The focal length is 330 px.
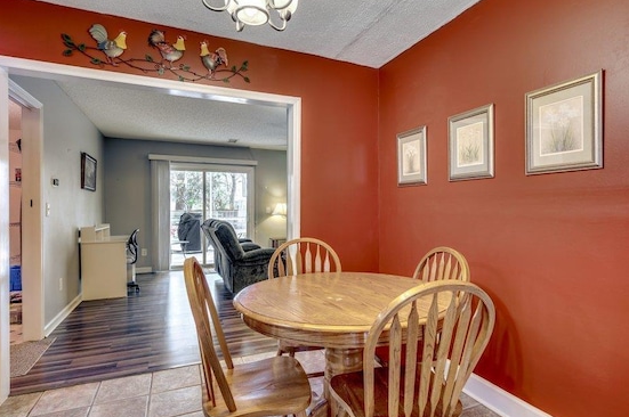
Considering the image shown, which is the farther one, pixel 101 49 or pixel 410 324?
pixel 101 49

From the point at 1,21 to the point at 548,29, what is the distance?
3.02 meters

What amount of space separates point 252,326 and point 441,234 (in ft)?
5.00

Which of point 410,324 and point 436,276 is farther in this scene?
point 436,276

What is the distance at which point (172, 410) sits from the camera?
1.92 meters

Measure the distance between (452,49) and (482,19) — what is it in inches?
9.6

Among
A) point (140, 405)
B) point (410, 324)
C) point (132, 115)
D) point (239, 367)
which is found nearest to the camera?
point (410, 324)

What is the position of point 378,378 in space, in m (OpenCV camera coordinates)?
(0.27, 0.70, 1.37)

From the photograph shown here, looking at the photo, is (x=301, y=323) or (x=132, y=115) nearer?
(x=301, y=323)

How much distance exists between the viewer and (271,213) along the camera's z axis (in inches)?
278

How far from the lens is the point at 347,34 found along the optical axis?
2383mm

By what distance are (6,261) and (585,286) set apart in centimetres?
312

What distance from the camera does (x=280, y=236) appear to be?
7166 millimetres

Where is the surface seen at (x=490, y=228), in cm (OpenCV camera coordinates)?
(104, 12, 193)

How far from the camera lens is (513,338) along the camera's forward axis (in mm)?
1804

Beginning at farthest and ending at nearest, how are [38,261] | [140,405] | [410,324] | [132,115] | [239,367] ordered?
[132,115]
[38,261]
[140,405]
[239,367]
[410,324]

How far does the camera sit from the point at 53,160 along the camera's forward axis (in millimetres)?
3302

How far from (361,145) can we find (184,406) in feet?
7.45

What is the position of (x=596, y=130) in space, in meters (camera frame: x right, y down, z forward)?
(1.23, -0.34, 1.40)

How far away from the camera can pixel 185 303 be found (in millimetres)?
4031

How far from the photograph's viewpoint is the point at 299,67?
268 centimetres

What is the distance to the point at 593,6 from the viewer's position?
1.41 metres

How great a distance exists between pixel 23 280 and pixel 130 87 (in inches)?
79.4
